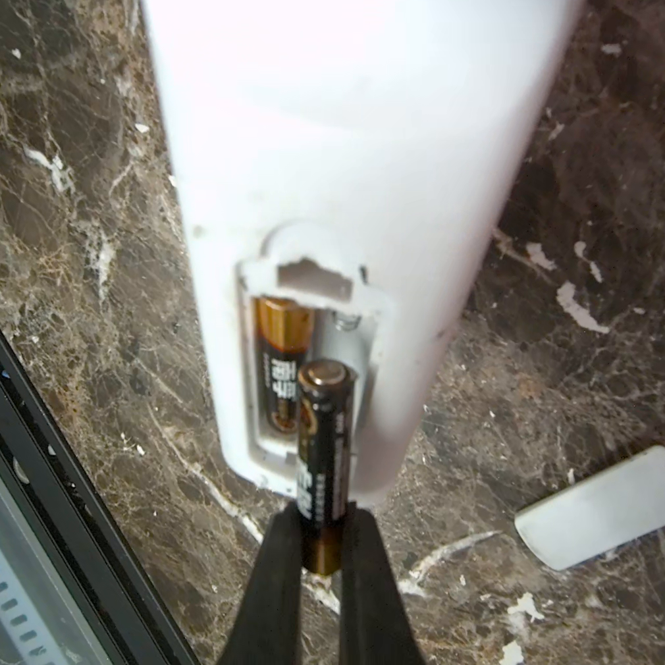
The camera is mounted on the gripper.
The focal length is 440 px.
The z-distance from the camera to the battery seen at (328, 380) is 0.080 m.
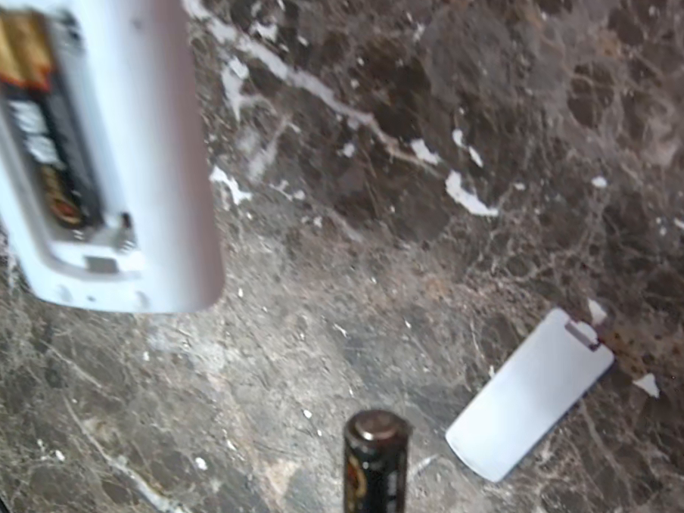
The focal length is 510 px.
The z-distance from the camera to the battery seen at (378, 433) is 0.083 m.
